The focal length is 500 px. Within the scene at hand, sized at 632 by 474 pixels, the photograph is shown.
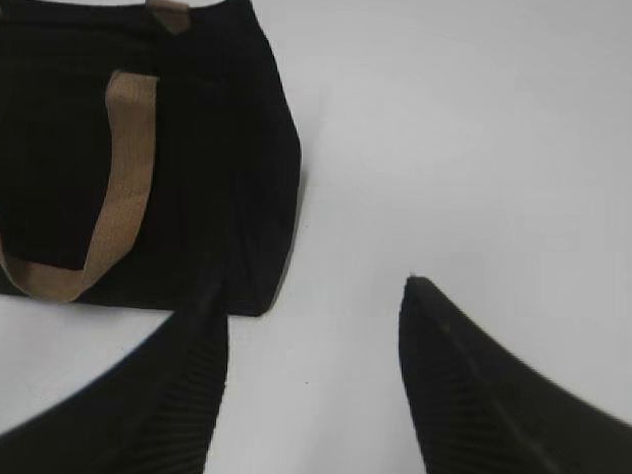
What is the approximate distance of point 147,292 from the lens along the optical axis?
1.132 feet

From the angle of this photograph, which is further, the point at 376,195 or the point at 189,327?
the point at 376,195

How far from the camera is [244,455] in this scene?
29.2 centimetres

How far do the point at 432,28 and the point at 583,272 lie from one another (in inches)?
10.86

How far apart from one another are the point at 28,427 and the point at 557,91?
46.7 cm

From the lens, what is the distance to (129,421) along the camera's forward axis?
0.222 ft

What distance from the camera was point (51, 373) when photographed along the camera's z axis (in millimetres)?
331

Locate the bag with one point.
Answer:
[147, 145]

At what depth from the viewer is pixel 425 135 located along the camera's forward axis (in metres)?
0.417

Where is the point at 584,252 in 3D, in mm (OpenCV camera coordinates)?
(186, 10, 347)

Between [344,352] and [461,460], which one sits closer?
[461,460]

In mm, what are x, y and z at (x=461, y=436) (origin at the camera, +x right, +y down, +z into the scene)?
(23, 32, 82)

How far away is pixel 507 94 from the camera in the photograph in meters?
0.434

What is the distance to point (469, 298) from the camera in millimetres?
335

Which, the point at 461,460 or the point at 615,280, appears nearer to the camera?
the point at 461,460

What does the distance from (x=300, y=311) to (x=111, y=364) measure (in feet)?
0.414

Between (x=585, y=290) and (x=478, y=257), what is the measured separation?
69mm

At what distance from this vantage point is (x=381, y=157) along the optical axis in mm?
407
